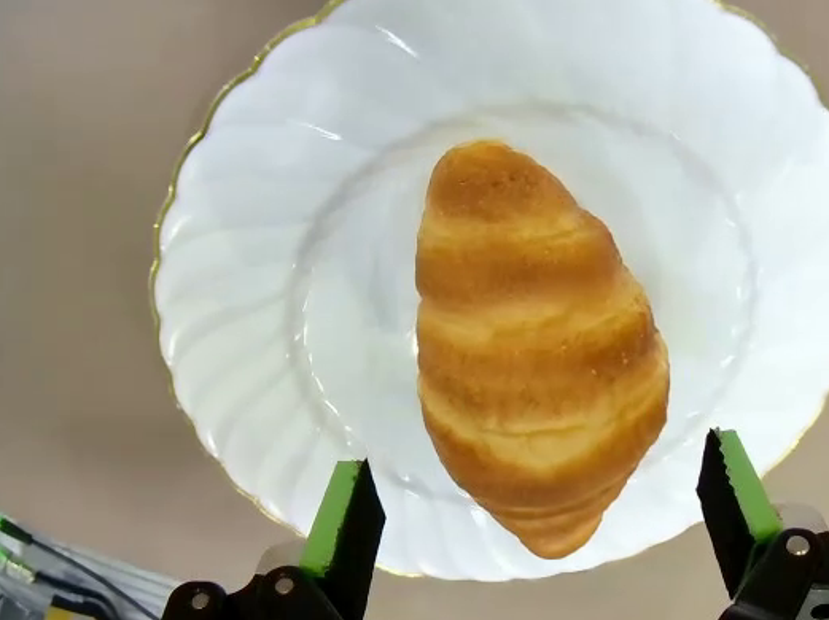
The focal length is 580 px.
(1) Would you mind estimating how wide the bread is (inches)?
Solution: 2.6
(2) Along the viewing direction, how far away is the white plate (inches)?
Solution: 5.7
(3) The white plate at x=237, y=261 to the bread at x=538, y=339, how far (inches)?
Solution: 3.3
